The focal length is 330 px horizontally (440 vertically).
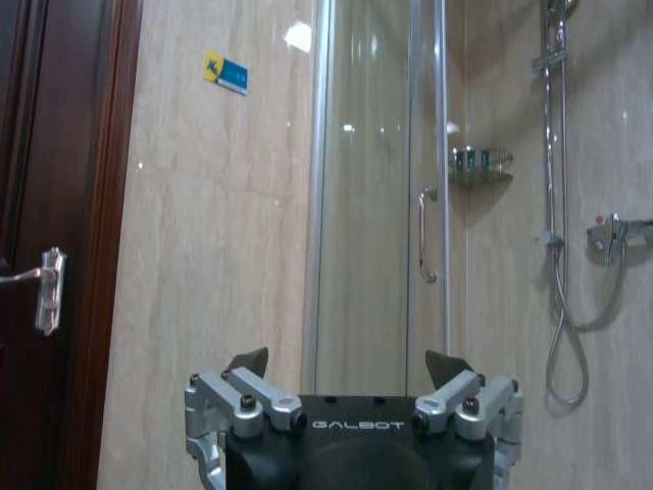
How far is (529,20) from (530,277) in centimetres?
81.0

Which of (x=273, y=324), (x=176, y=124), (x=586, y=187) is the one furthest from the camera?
(x=586, y=187)

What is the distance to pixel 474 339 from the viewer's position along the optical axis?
56.55 inches

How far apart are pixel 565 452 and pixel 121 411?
4.448ft

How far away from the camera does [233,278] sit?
912 mm

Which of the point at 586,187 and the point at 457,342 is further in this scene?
the point at 457,342

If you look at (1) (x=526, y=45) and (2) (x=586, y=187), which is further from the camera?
(1) (x=526, y=45)

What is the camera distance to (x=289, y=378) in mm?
981

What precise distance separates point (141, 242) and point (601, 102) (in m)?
1.50

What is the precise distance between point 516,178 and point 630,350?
59.3 cm

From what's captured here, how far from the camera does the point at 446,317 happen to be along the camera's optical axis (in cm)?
68.3

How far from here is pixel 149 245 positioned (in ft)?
2.65

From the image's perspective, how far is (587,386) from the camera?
1113 millimetres

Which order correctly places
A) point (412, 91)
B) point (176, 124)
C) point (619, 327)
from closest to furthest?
point (412, 91)
point (176, 124)
point (619, 327)

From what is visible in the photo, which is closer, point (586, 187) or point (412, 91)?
point (412, 91)

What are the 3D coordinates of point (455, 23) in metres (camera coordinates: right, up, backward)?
(0.614, 0.823, -1.611)

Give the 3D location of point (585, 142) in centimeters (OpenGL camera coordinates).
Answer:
(92.4, 29.2, -119.5)

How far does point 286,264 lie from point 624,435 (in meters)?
1.11

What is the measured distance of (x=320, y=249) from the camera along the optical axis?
3.350 ft

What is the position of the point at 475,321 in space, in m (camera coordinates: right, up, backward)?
(0.637, -0.231, -1.443)

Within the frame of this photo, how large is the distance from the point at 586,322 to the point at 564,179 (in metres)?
0.39

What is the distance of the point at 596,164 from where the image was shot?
116.4 centimetres

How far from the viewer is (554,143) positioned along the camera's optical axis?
49.65 inches
